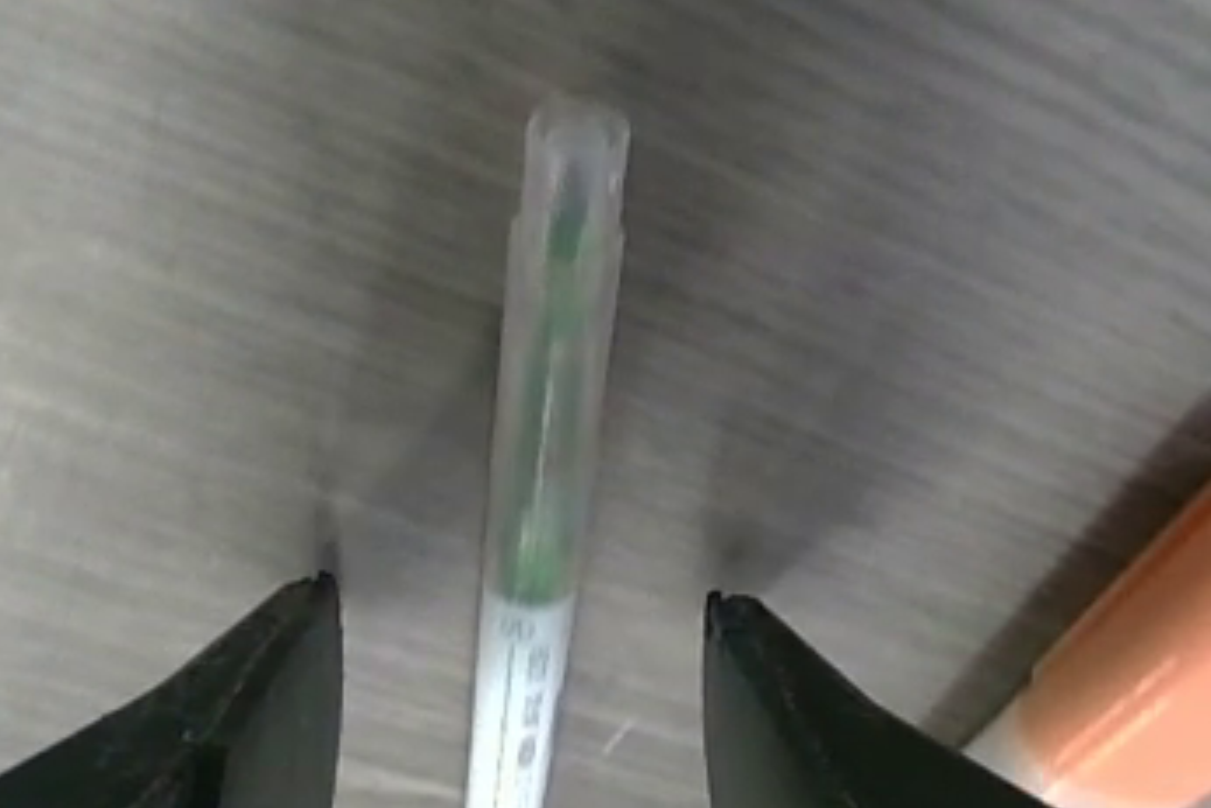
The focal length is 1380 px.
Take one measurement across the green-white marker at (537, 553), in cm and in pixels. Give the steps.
Actual size ≈ 1.0 cm
Edges: (483, 548), (580, 558)
Apparent size = √((580 - 483)² + (558 - 548)²) = 98 px
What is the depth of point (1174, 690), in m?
0.135
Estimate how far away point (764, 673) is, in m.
0.114
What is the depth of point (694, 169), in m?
0.113
